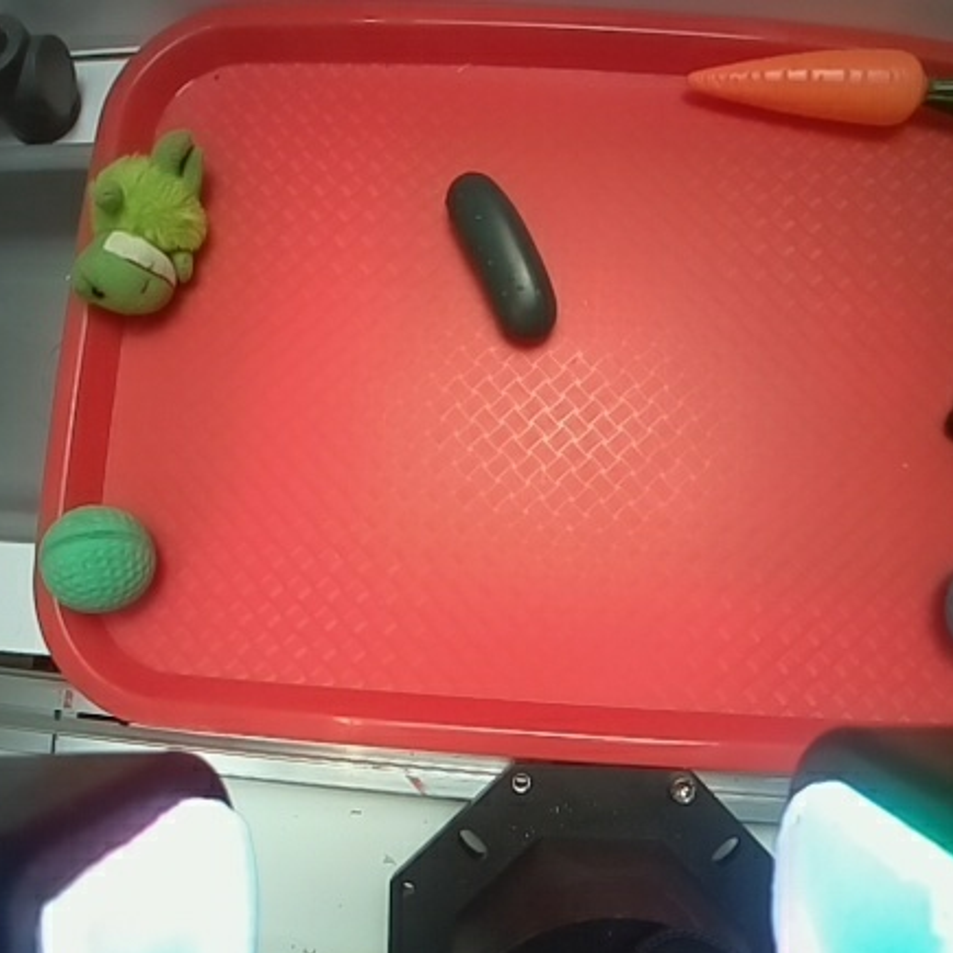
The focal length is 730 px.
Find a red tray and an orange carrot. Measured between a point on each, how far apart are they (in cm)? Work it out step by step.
Red tray: at (664, 537), depth: about 28.8 cm
Orange carrot: at (868, 86), depth: about 28.7 cm
Difference across the image: about 20.9 cm
Depth difference = 28.8 - 28.7 = 0.1 cm
Straight-line distance = sqrt(difference across the image^2 + depth difference^2) = sqrt(20.9^2 + 0.1^2) = 20.9 cm
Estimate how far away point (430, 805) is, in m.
0.289
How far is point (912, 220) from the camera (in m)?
0.297
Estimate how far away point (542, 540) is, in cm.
28.9
